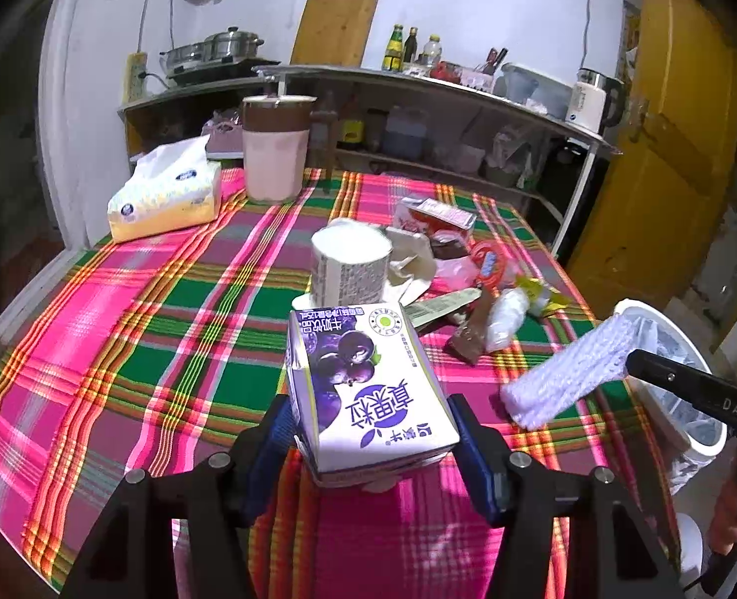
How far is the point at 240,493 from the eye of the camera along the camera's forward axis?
0.194 feet

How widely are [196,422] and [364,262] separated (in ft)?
0.433

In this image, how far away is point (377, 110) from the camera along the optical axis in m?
1.054

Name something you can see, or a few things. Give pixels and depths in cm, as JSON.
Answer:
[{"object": "white paper cup", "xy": [351, 265], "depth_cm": 17.2}, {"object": "purple blueberry milk carton", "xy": [370, 385], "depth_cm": 10.3}, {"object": "tabletop", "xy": [126, 290], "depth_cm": 20.7}]

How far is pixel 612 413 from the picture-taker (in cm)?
17.2

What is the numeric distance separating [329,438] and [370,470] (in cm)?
1.6

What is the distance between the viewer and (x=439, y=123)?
1.132 meters

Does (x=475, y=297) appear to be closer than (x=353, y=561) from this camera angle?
No

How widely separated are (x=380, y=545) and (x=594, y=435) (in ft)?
0.544

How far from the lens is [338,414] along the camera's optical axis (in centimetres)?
9.3

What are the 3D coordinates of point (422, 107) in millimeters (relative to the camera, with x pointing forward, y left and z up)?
(1079, -223, 808)

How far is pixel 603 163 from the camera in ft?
2.679

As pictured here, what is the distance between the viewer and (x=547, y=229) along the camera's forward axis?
3.515 feet

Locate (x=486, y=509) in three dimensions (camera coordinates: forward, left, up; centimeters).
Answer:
(5.8, -3.0, -5.1)

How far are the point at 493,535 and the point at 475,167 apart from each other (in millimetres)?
1236

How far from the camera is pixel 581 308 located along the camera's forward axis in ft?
0.908

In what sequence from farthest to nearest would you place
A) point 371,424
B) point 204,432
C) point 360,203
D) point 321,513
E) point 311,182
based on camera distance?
point 311,182
point 360,203
point 204,432
point 321,513
point 371,424

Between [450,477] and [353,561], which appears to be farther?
[450,477]
